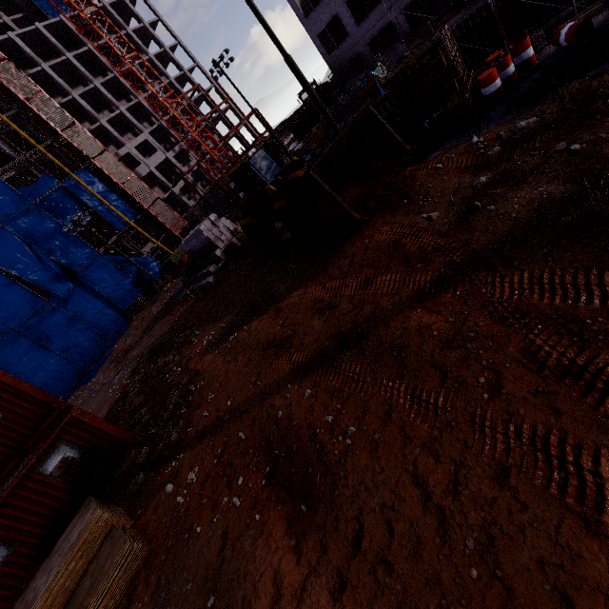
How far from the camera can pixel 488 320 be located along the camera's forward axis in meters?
5.16

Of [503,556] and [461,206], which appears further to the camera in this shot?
[461,206]

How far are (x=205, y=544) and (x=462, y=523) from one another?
506 centimetres

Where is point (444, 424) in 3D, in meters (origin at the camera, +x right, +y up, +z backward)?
(2.09, -1.79, -4.54)

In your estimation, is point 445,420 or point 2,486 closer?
point 445,420

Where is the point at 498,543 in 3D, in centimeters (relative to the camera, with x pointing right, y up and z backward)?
(213, -263, -334)

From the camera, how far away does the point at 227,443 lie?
26.2 ft

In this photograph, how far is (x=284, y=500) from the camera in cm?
573

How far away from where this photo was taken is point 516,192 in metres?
6.74

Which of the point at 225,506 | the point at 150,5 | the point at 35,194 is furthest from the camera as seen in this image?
the point at 150,5

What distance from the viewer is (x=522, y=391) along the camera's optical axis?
163 inches

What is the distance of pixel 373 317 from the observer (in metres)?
7.11

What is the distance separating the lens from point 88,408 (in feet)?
71.8

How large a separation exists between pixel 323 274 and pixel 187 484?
7.25 metres

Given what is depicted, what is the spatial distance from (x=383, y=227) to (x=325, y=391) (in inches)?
211

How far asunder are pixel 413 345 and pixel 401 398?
104 centimetres

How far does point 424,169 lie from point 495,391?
827 centimetres

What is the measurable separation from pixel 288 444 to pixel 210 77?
69.7 m

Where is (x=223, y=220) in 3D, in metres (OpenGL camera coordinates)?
(-6.14, 6.35, -22.97)

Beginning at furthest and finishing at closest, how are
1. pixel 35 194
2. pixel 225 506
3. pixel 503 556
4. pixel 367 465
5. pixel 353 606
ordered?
1. pixel 35 194
2. pixel 225 506
3. pixel 367 465
4. pixel 353 606
5. pixel 503 556

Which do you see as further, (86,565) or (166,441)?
(166,441)

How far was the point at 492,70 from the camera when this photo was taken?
9828 mm

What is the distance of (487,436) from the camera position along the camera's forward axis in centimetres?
404
